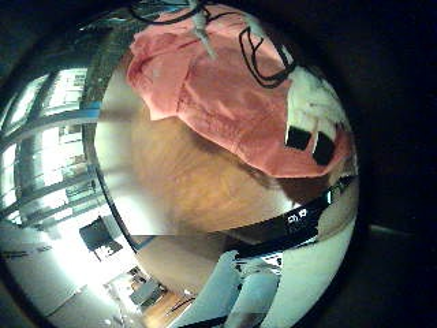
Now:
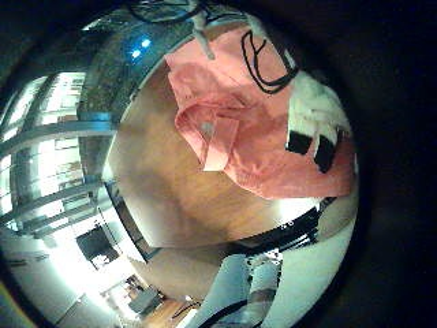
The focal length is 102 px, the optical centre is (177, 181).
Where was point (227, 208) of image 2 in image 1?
[190, 175]
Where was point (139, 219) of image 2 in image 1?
[118, 201]
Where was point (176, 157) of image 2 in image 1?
[134, 118]
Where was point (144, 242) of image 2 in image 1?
hidden
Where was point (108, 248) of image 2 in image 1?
[112, 239]
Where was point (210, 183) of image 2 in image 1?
[166, 139]
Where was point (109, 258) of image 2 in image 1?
[113, 250]
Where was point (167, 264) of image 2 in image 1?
[166, 256]
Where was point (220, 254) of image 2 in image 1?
[219, 249]
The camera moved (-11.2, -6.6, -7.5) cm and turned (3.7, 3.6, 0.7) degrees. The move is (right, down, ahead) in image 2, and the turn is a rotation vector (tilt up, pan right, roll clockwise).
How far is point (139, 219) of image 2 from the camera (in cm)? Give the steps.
In image 1: (118, 201)
Lens distortion: too large to triangulate
Estimated depth ≈ 48.4 cm
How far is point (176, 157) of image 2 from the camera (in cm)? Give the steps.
In image 1: (134, 118)
Lens distortion: too large to triangulate
Estimated depth ≈ 28.0 cm
